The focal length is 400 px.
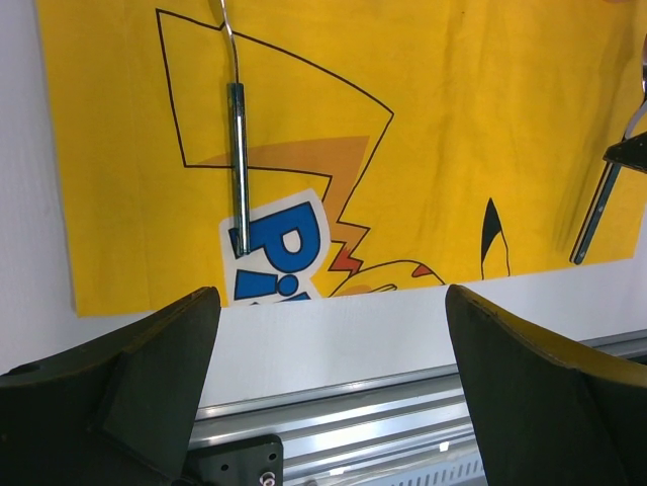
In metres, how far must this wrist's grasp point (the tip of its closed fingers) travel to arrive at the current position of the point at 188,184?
0.16

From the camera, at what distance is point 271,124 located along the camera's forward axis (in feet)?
0.89

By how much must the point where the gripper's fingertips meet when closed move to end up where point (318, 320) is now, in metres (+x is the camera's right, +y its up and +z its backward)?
(-0.009, -0.045, -0.182)

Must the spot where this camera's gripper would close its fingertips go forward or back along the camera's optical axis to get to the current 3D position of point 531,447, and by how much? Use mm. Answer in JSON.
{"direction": "back", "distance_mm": 64}

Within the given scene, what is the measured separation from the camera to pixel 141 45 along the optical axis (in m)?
0.23

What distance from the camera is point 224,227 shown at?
281 millimetres

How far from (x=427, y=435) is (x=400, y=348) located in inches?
4.69

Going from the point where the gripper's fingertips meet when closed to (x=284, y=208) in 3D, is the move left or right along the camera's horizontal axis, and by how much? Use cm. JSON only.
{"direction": "left", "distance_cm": 3.4}

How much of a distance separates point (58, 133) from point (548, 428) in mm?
273

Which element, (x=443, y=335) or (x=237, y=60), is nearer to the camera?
(x=237, y=60)

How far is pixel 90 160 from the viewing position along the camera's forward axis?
239 millimetres

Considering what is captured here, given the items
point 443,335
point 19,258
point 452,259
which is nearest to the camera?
point 19,258

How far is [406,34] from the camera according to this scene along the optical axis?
28.9 cm

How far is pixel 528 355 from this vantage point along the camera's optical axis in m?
0.09

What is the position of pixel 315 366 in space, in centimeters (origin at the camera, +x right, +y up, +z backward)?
(-1.1, -10.7, -34.5)

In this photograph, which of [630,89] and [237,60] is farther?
[630,89]

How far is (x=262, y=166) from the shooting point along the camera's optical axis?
0.913 feet

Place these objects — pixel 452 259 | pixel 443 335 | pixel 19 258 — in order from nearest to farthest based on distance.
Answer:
pixel 19 258 < pixel 452 259 < pixel 443 335

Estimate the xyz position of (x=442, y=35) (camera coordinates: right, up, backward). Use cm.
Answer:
(8.7, 15.8, -29.9)

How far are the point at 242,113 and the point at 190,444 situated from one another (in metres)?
0.26

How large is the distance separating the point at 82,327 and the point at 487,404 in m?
0.26

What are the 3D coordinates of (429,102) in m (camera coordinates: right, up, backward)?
(0.079, 0.111, -0.311)

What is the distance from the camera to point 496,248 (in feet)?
1.25

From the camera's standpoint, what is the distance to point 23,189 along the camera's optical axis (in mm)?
232

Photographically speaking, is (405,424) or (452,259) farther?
(405,424)

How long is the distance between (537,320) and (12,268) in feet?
1.56

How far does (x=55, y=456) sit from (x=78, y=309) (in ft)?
0.76
